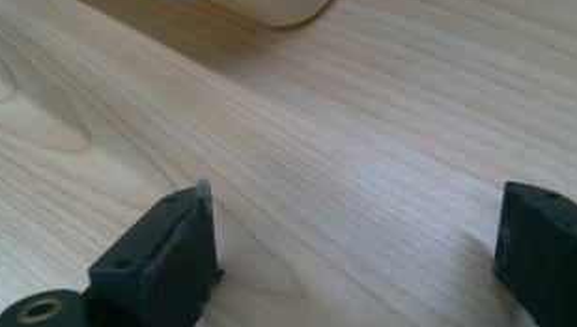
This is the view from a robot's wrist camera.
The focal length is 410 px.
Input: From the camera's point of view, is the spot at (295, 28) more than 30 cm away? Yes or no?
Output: no
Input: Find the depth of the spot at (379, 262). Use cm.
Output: I'd estimate 10 cm.
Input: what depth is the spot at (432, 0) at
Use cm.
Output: 16 cm from the camera.
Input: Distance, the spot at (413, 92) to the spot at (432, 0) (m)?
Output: ~0.05 m
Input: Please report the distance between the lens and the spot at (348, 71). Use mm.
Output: Looks like 138 mm.
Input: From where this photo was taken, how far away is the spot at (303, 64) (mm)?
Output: 141 mm.
